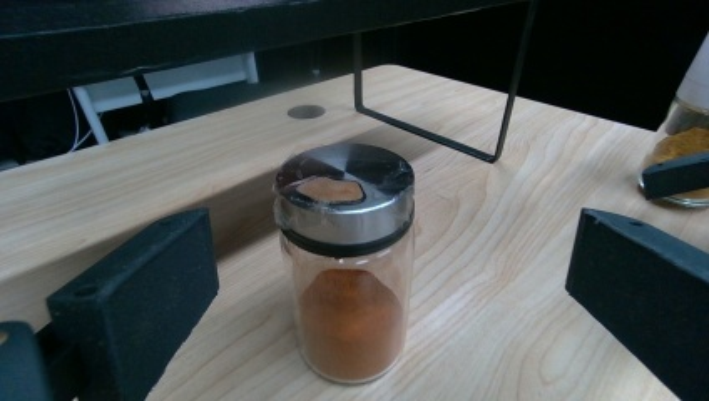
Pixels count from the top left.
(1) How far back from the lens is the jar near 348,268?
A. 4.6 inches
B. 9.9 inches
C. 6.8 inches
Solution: A. 4.6 inches
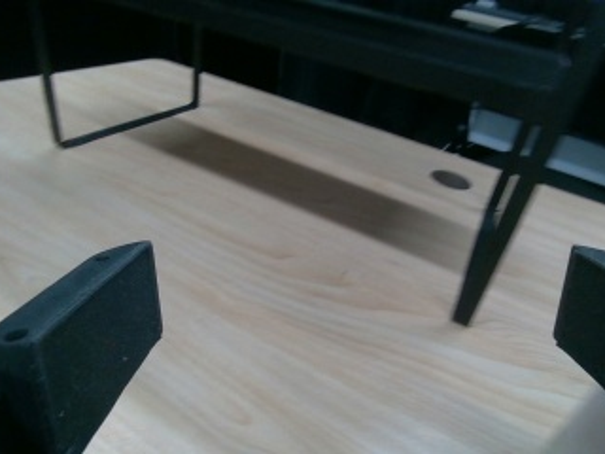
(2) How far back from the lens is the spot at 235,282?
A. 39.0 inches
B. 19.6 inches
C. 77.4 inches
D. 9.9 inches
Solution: D. 9.9 inches
